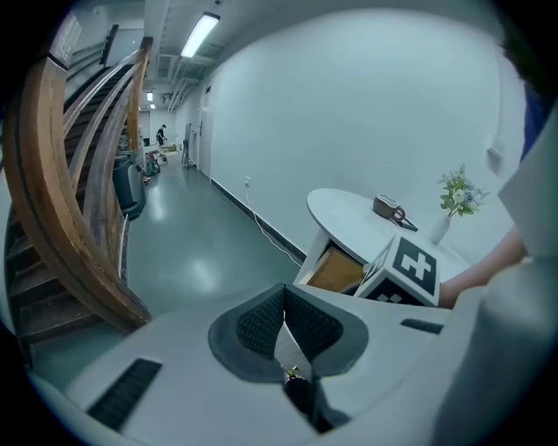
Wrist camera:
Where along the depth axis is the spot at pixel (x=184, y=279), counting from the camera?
77.1 cm

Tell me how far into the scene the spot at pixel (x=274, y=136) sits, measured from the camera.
101.3 cm

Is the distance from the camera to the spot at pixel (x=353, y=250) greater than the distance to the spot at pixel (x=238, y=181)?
no

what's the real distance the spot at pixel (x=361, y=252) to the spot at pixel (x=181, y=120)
481.7 cm

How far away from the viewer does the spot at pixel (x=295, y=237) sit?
115.4 cm

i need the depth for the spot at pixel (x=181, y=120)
263.5 cm

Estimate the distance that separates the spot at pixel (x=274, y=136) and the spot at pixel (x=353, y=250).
113.1 cm

